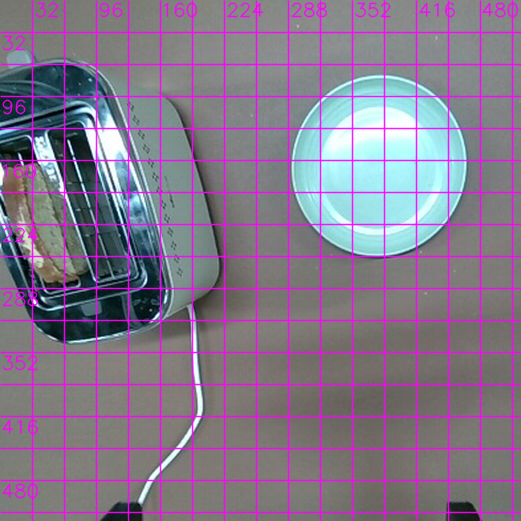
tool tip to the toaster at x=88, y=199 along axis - 33 cm.
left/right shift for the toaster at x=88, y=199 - 21 cm left.
